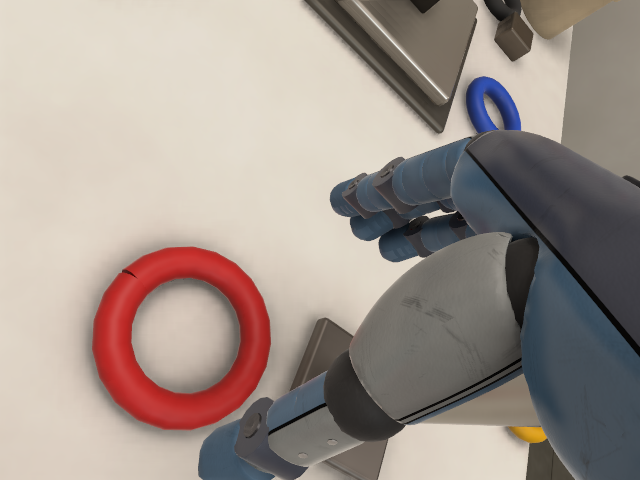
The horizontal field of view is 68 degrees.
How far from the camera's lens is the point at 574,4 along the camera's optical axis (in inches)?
21.92

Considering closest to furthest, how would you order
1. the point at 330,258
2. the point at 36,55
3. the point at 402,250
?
the point at 402,250, the point at 36,55, the point at 330,258

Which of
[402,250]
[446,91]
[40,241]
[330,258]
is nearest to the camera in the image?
[402,250]

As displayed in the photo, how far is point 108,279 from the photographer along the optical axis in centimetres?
21.8

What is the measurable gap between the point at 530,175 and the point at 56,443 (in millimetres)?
199

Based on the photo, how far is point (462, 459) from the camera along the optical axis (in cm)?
32.0

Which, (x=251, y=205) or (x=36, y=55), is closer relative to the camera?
(x=36, y=55)

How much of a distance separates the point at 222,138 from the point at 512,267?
22.7 centimetres

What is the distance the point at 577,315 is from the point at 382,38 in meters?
0.349

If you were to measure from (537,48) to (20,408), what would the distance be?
63.2 cm

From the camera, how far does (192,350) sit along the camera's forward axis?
9.15 inches

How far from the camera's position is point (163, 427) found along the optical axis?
0.205 meters

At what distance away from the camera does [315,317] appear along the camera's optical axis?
0.921 feet

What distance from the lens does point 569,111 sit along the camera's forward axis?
1282 millimetres

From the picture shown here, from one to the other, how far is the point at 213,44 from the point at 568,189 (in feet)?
0.859

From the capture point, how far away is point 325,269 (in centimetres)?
29.5

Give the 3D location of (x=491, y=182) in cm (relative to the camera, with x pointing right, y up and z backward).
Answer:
(3.5, 1.2, -9.6)

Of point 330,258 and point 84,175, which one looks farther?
point 330,258

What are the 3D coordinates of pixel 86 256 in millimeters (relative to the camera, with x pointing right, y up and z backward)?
(-106, -7, -216)

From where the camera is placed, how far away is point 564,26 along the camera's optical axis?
587mm

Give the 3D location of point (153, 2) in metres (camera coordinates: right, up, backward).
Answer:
(-0.096, 0.137, -0.274)

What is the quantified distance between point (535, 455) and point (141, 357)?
1.755 metres

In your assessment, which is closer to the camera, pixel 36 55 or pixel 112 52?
pixel 36 55
